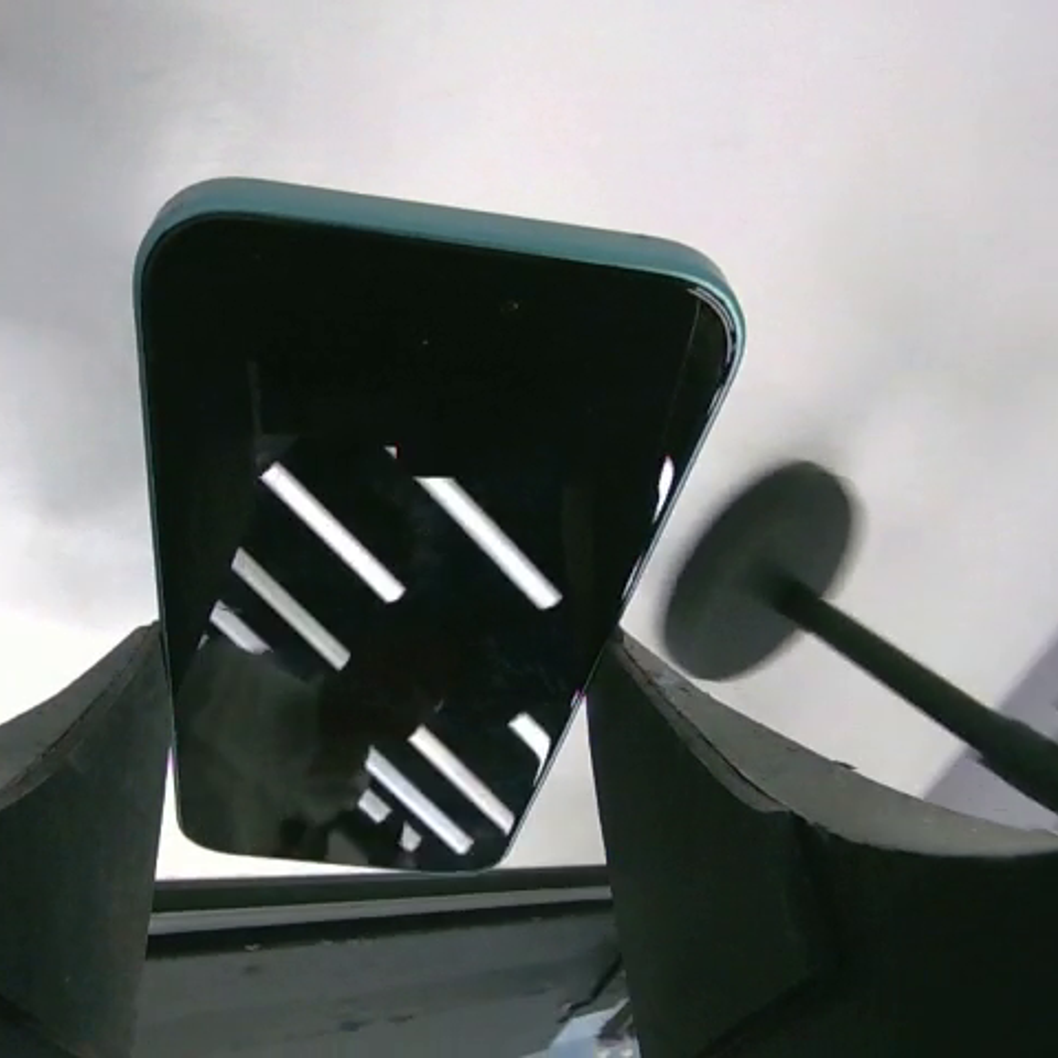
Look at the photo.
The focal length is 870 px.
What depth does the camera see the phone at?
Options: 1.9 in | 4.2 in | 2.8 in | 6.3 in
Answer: 4.2 in
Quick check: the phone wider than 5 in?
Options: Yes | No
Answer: No
